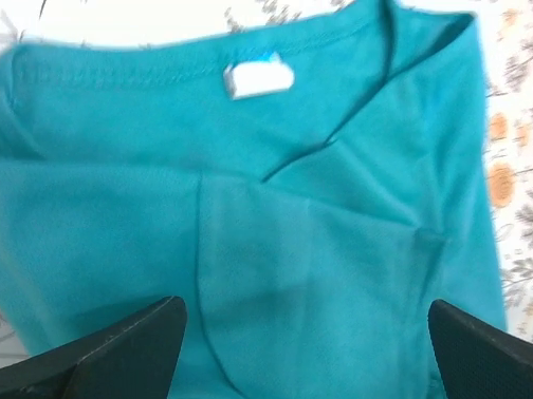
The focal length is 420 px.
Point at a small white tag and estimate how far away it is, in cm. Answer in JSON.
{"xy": [263, 76], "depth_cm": 17.5}
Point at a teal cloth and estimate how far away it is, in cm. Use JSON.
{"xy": [308, 213], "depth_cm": 18.1}
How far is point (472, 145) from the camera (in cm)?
23.6
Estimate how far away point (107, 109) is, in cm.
14.7
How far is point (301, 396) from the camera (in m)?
0.18
